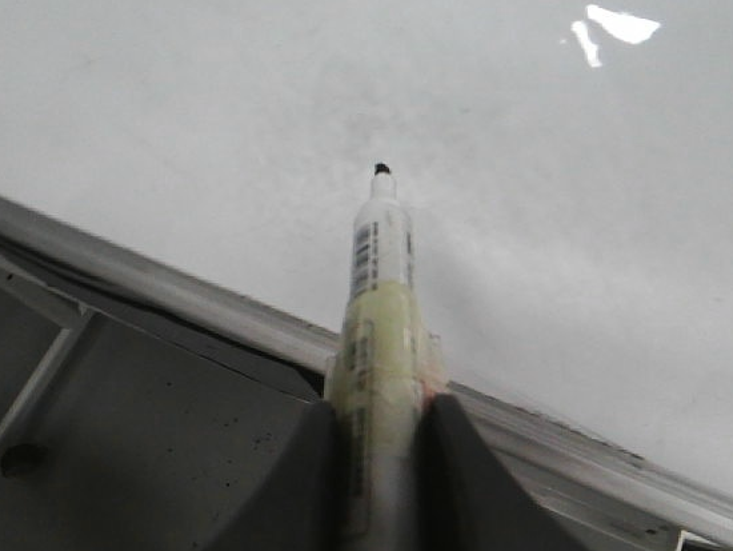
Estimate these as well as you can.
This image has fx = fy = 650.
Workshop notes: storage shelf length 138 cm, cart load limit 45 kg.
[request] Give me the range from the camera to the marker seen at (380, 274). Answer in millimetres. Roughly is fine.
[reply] 136 mm
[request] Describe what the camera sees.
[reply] Dark gripper fingers at the bottom hold a white marker with a black tip, which has yellowish tape wrapped around its body. The marker points toward a glossy whiteboard with a metal-looking frame along its lower edge. A dark grey floor is visible in the lower left.
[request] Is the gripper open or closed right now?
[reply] The gripper is closed around the object it is holding.
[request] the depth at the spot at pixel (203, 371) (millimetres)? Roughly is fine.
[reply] 1197 mm
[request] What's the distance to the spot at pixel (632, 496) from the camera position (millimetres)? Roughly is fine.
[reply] 242 mm
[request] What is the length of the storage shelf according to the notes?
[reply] The storage shelf is 138 cm long.
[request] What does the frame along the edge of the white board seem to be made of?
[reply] Metal, possibly aluminium
